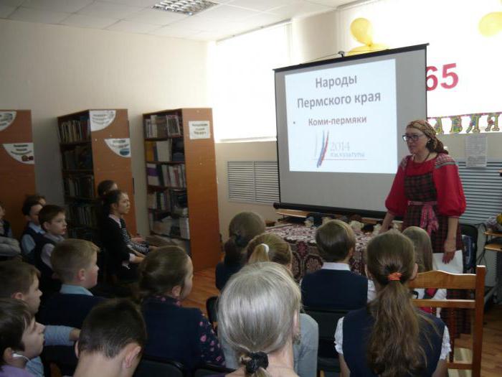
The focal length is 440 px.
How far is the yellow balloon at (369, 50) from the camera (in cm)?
412.9
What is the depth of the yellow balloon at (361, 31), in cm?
413.3
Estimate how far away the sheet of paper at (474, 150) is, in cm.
378.1
